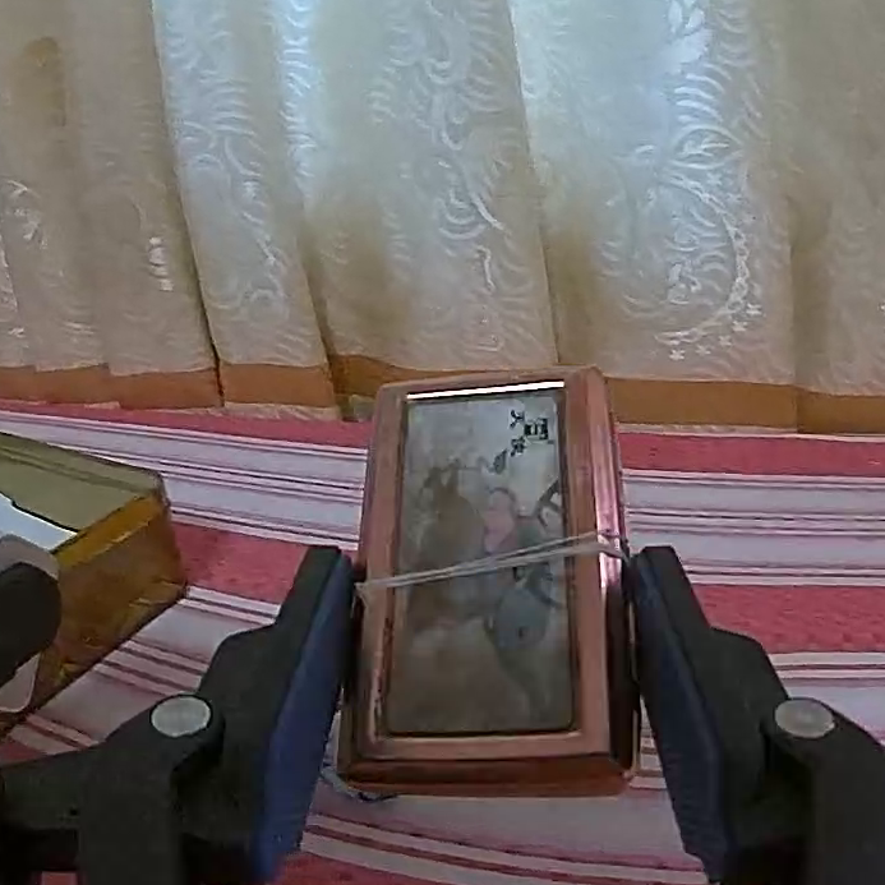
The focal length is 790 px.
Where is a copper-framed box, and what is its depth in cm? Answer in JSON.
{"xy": [493, 680], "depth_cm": 10.4}
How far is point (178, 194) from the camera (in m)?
0.503
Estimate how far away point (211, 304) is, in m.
0.522
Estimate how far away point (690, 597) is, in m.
0.104
